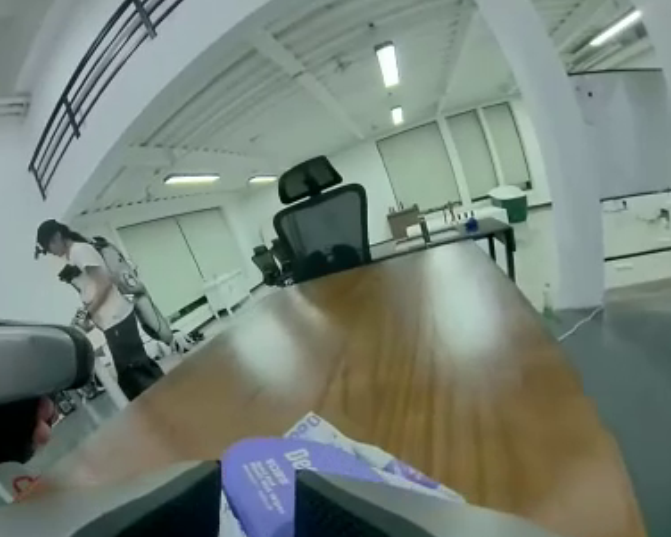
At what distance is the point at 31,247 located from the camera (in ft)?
7.716

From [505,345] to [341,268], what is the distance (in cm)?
119.5

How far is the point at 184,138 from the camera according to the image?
3.010m

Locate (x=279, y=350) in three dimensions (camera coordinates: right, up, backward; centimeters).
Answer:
(-8.5, -12.7, -40.1)

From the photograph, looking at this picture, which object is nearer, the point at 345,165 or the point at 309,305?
the point at 309,305

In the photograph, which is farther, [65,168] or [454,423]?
[65,168]

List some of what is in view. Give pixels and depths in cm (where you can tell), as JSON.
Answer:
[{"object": "raised purple lid", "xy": [265, 536]}, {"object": "person", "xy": [90, 284]}, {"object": "pack", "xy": [388, 464], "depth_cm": 13.3}]

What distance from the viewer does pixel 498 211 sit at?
3.792 meters

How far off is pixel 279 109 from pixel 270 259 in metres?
2.747

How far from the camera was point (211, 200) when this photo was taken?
610.2 centimetres

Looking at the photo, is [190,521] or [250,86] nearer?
[190,521]

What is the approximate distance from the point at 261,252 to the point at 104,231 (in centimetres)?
294.3

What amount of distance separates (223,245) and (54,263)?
3870mm

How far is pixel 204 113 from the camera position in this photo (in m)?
2.746

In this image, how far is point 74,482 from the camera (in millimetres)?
155

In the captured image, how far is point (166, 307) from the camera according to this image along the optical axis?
4.639 metres

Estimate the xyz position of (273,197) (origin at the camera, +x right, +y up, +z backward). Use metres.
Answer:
(-1.298, 1.604, -5.946)

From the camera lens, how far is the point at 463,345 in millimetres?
275
